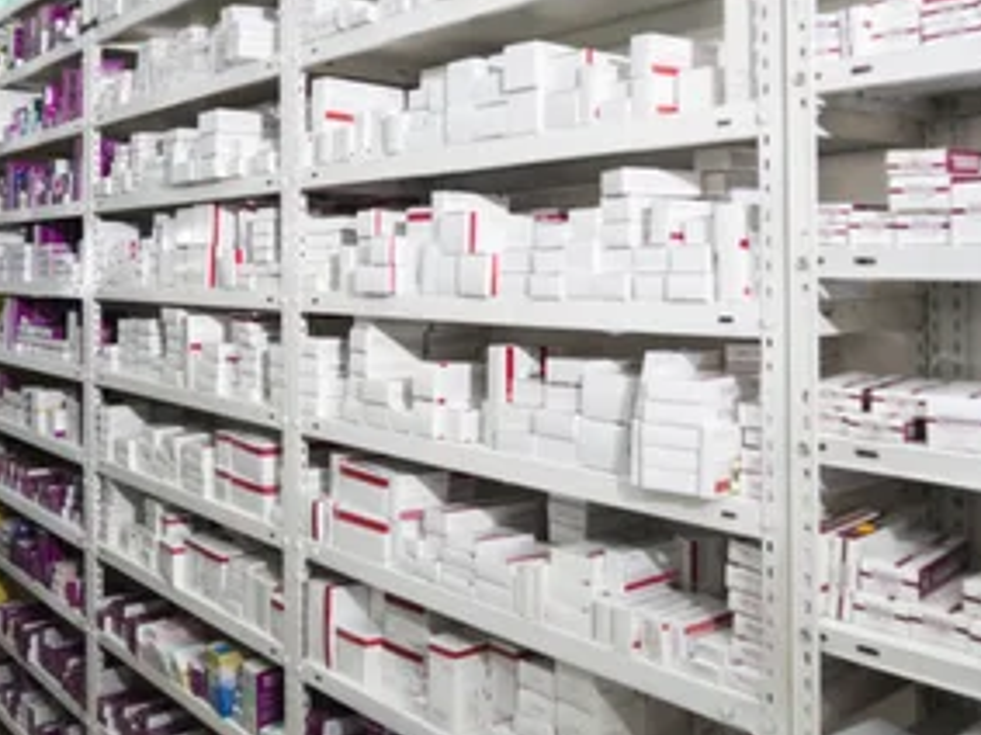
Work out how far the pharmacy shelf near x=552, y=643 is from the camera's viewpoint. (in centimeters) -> 156.8
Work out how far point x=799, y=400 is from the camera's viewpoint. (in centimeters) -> 132.7
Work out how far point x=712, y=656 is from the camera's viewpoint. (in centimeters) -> 141.7
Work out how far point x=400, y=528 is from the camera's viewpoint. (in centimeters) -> 185.6
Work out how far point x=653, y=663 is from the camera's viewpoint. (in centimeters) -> 146.0
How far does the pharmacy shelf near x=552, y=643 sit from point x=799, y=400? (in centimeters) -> 49.5
